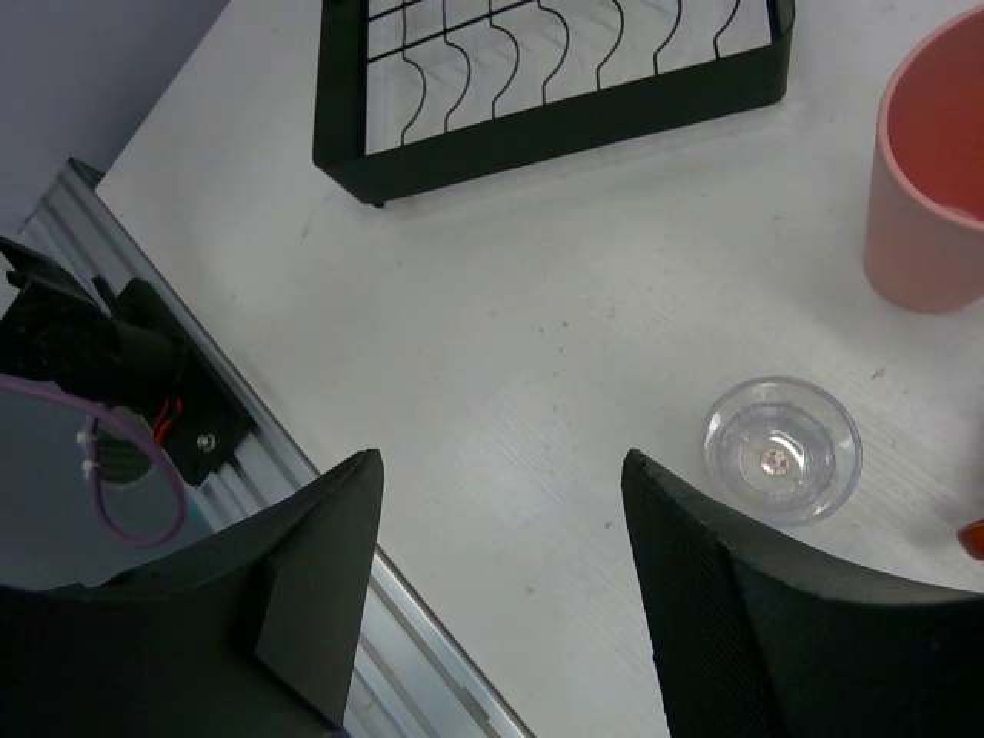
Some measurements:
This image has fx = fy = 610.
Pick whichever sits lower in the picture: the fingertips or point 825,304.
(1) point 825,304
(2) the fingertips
(2) the fingertips
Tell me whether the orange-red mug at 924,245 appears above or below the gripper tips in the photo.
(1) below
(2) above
(2) above
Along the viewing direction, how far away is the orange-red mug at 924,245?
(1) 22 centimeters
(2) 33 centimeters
(1) 22 centimeters
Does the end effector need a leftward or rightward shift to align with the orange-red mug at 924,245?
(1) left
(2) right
(2) right
